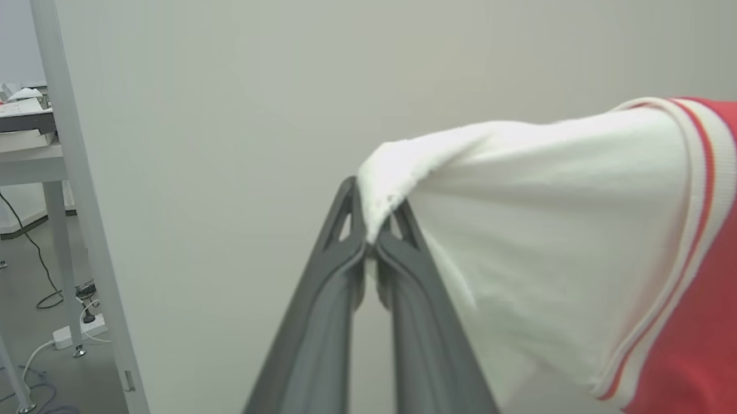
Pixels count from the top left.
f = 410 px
Straight-line distance, the surface at (1, 391) to the floor at (4, 411): 11cm.
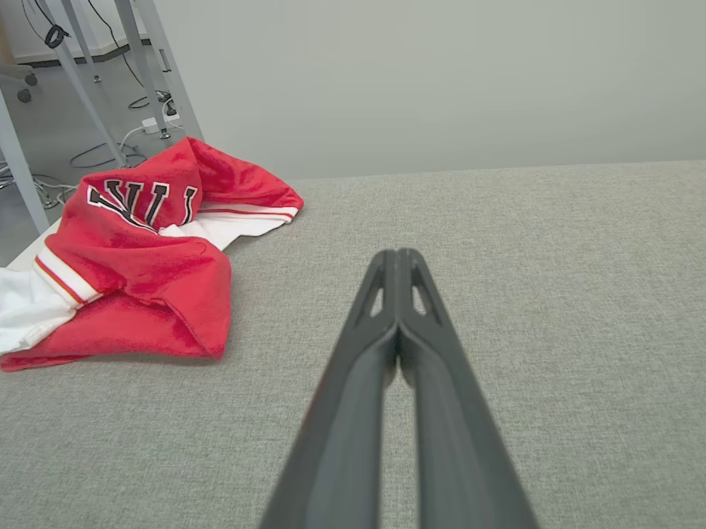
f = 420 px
Straight-line distance, the surface at (691, 108) to the garment at (131, 260): 75cm.
